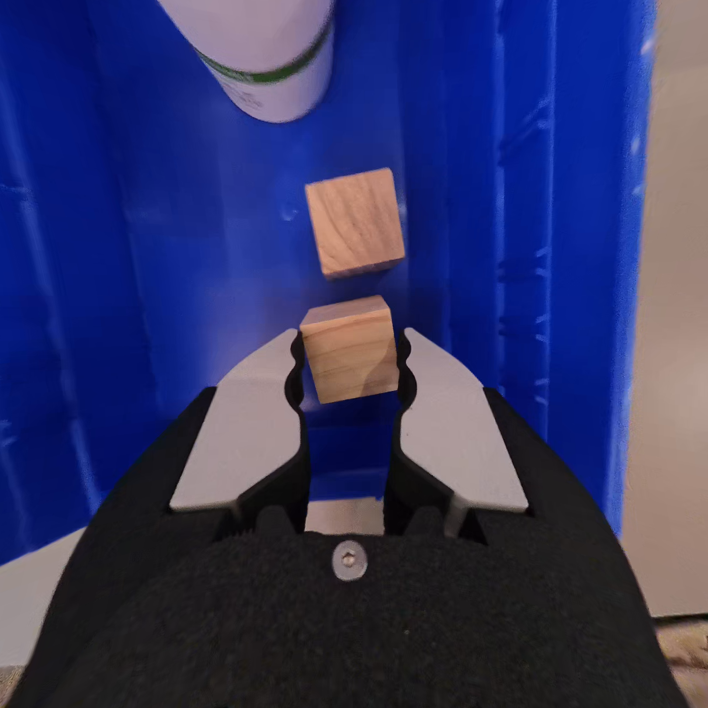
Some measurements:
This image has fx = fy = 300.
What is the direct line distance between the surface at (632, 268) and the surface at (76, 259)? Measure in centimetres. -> 21.3 cm
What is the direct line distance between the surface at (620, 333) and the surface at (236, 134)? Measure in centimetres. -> 19.7 cm
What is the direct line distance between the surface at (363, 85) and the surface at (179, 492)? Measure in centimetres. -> 20.6 cm
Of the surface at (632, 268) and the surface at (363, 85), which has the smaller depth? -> the surface at (632, 268)
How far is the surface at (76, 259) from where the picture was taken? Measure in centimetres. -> 13.9 cm
